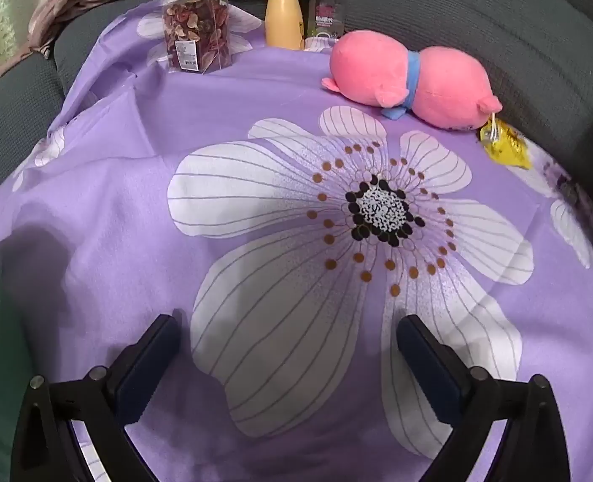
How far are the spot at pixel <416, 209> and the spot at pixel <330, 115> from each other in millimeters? 117 mm.
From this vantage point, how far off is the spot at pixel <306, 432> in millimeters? 78 mm.
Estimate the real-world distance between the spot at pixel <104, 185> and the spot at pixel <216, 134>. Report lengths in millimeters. 94 mm.
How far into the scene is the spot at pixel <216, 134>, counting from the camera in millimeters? 182 mm.
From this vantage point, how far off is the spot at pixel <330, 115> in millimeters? 205 mm.
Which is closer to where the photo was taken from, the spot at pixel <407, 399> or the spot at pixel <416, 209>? The spot at pixel <407, 399>.
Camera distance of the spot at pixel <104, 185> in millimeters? 122 mm.
